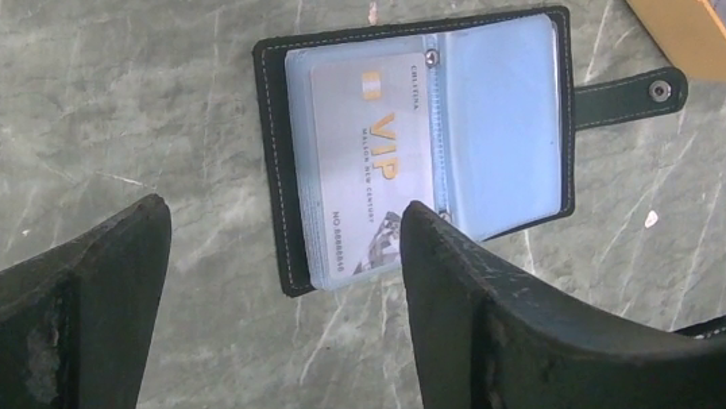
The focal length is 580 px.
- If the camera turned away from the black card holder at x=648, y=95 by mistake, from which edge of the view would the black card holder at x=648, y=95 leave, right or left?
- Right.
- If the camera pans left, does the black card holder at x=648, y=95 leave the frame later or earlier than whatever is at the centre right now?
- Earlier.
